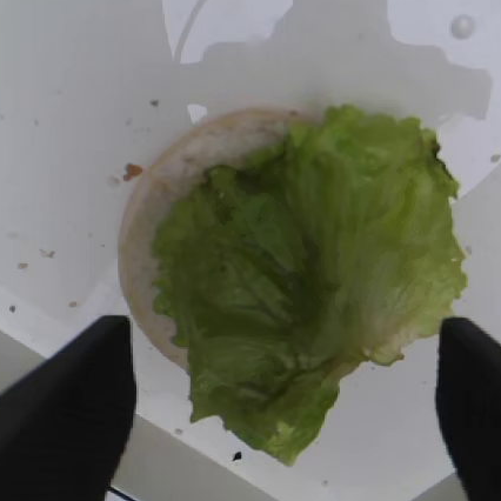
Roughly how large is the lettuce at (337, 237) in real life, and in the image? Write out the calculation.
True size: about 8.8 cm
Opposite edges: (190, 371), (437, 147)
Size in the image = sqrt((437 - 190)^2 + (371 - 147)^2) = 333 px
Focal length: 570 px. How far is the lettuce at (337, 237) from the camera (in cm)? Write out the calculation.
Depth = focal length * true size / size in the image = 570 * 8.8 / 333 = 15.1 cm
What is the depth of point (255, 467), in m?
0.223
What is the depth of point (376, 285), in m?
0.138
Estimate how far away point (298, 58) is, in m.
0.154
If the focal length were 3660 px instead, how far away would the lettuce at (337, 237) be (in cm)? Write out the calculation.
Depth = focal length * true size / size in the image = 3660 * 8.8 / 333 = 96.7 cm
